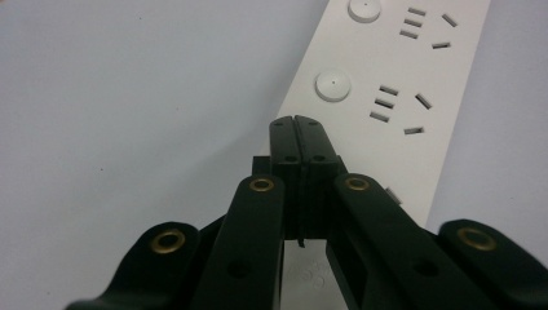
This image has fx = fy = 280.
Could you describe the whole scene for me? A black gripper with brass-coloured fittings at its joints reaches in from the bottom of the view, its fingers closed together. Beyond it, a white power strip with round buttons and groups of socket slots runs at a slant toward the top right. The background is a plain, pale surface.
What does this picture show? It shows a black robotic gripper held over a white power strip on a pale surface.
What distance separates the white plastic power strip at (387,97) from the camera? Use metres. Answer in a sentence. The range from the camera to the white plastic power strip at (387,97) is 0.116 meters.
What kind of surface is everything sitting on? It is a plain, smooth surface in a pale bluish white or light grey.
